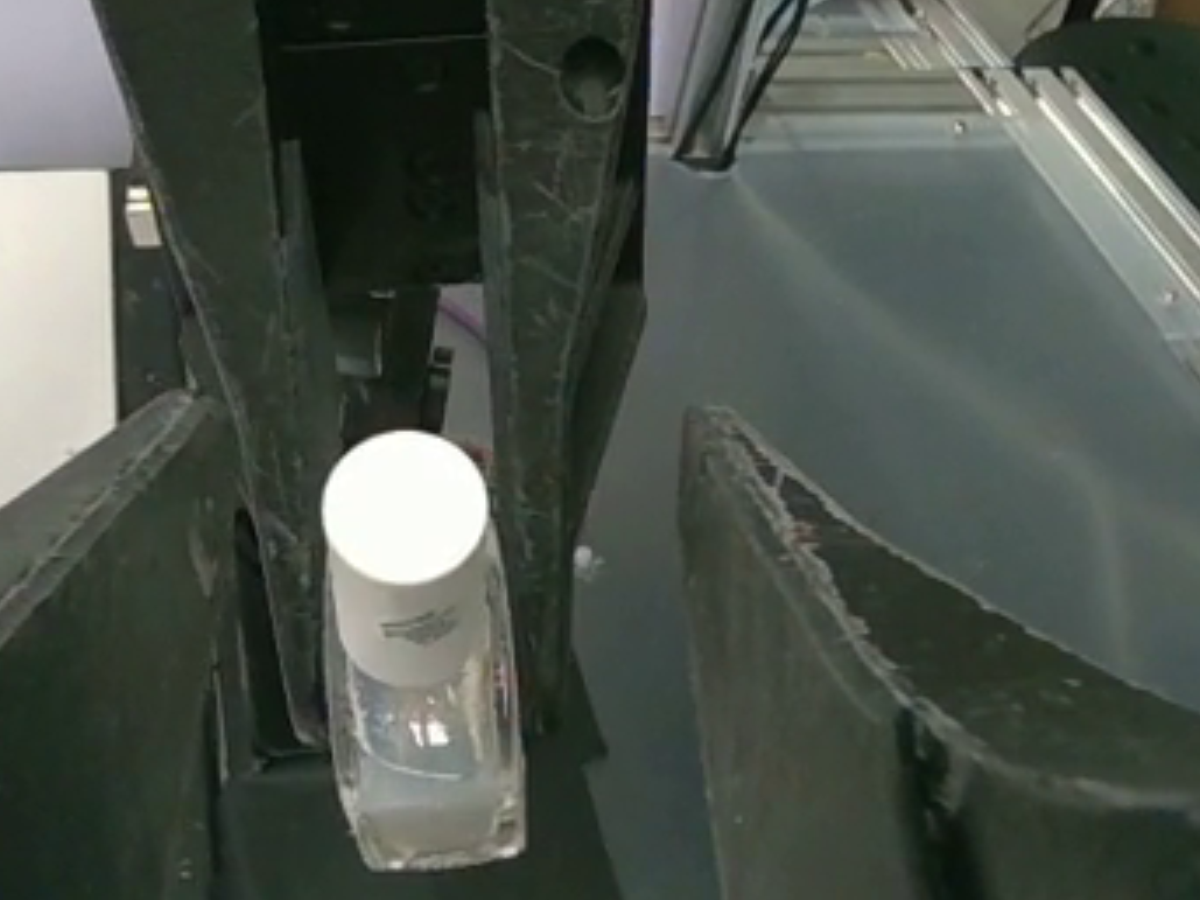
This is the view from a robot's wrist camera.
Q: Assuming the camera doesn't move, which way should the white cap at 400,495 be pushed sideways so it sits in the horizontal centre of the image?
1. right
2. left
A: 1
Q: Judging by the image, which way, down or up, should the bottle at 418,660 go to reach the white cap at 400,495?
1. down
2. up
A: 2
Q: Identify the direction, left or right, in which the bottle must move to be horizontally centred in the picture.
1. left
2. right
A: 2
